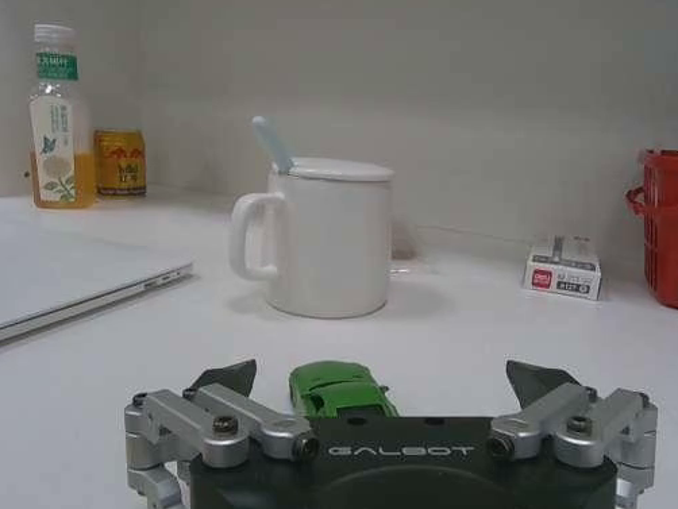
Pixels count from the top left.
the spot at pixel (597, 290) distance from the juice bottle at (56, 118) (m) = 0.58
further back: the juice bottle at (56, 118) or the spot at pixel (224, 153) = spot at pixel (224, 153)
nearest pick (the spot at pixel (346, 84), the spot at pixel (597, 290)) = spot at pixel (597, 290)
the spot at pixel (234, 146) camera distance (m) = 0.77
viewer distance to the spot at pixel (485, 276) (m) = 0.46
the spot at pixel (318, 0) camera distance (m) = 0.66
